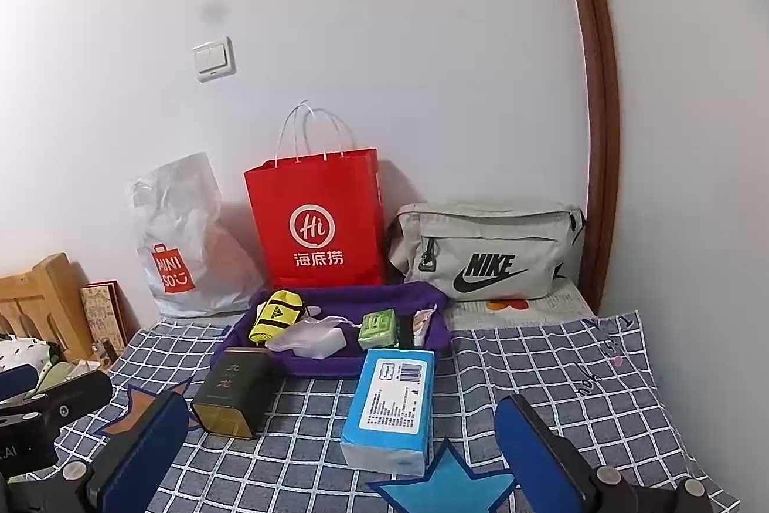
Question: Against the blue-and-white box seen at (388, 428), is the pale grey bag seen at (492, 250) nearer to or farther from the camera? Reply closer or farther. Return JSON.
Answer: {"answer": "farther"}

Question: For the pale grey bag seen at (492, 250) to reach the blue-and-white box seen at (388, 428), which vertical direction in the image does it need to move? Return JSON.
Answer: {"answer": "down"}

Question: Is the blue-and-white box seen at (388, 428) less wide than 0.064 metres? Return JSON.
Answer: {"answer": false}

